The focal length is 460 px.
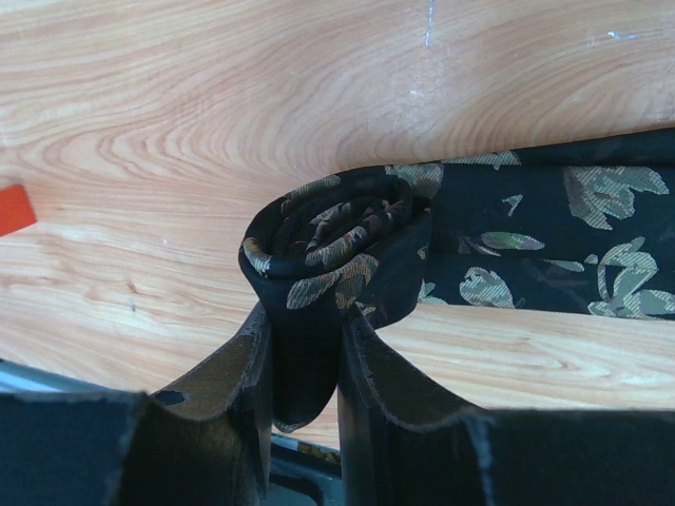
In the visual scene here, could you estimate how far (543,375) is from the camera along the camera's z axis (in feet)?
0.621

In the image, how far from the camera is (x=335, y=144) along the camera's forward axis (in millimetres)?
180

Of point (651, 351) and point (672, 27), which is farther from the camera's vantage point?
point (651, 351)

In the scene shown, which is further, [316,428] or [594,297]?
[316,428]

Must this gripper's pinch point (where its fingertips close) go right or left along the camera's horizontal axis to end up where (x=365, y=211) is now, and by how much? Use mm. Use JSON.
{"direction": "right", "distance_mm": 18}

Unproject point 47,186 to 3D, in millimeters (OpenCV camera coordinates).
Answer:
(-165, -38, 249)

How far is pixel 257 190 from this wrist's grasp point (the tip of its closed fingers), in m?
0.075

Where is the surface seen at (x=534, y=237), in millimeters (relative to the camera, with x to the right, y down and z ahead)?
(65, -5, 154)

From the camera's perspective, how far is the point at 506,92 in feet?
0.498

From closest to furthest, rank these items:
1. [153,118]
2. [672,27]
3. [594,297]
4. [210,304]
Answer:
[672,27]
[594,297]
[153,118]
[210,304]

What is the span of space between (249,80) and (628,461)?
0.179 meters

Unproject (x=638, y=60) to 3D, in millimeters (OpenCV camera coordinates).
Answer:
(87, -56, 137)

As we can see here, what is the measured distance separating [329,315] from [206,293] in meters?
0.142

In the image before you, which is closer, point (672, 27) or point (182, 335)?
point (672, 27)

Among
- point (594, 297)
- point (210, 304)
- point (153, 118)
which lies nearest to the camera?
point (594, 297)

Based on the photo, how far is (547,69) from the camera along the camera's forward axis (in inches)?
5.72

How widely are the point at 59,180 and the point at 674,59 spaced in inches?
10.78

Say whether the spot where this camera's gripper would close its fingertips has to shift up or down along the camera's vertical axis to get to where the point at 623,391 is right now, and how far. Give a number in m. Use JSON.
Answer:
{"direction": "down", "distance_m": 0.035}

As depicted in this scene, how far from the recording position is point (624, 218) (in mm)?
141

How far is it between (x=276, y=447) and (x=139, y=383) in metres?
0.102

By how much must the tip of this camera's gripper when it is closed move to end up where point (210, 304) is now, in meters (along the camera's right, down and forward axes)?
(-0.059, 0.009, 0.092)

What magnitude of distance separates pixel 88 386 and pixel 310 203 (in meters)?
0.273

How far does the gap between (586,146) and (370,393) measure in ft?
0.373

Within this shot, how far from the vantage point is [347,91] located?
0.170 m

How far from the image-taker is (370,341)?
4.25 inches

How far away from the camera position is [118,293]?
0.872ft

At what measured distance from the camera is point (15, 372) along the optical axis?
35.9cm
